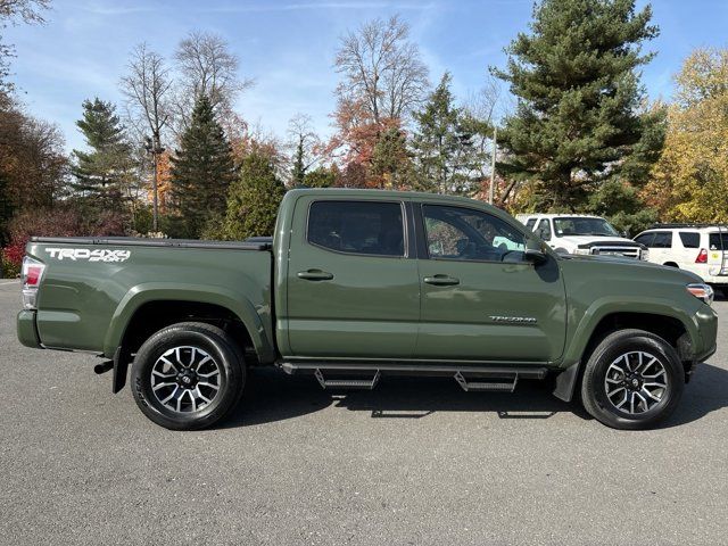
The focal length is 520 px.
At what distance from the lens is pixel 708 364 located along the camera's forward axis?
6.33 meters

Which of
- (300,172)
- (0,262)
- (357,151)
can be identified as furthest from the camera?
(357,151)

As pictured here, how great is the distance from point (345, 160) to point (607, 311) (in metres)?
40.1

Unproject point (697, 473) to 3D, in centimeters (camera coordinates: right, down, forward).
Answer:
(225, 136, 352)

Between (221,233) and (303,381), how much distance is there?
18336 millimetres

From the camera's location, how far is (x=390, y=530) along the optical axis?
9.27ft

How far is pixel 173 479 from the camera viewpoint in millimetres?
3312

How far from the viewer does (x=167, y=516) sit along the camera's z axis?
290 cm

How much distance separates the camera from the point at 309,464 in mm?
3564

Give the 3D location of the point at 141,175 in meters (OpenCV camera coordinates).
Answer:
(-21.64, -9.46, 50.78)

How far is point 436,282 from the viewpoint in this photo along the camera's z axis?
4.07m

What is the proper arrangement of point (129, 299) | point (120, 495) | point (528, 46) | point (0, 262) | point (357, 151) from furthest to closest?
1. point (357, 151)
2. point (528, 46)
3. point (0, 262)
4. point (129, 299)
5. point (120, 495)

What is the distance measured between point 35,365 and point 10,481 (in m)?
2.98

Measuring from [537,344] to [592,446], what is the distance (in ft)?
2.77

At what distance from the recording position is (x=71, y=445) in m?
3.76

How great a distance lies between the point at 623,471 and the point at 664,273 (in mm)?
1714

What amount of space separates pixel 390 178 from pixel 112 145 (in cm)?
3180

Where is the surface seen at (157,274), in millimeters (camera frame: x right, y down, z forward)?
(-1575, 13, 3982)

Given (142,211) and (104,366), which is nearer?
(104,366)

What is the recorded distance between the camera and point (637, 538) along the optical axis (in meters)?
2.80

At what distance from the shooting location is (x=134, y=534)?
8.99ft

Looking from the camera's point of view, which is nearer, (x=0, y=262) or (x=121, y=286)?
(x=121, y=286)

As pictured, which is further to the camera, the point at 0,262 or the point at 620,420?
the point at 0,262
